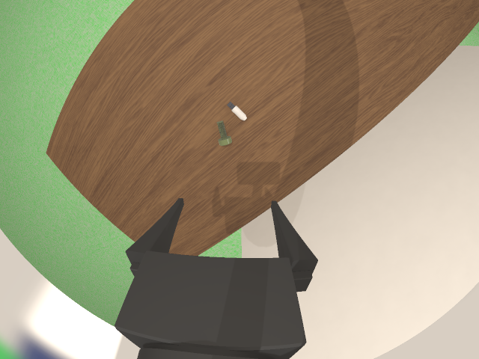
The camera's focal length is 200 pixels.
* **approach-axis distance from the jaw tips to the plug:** 184 millimetres.
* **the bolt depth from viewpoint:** 328 millimetres.
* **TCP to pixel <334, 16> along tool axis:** 201 millimetres.
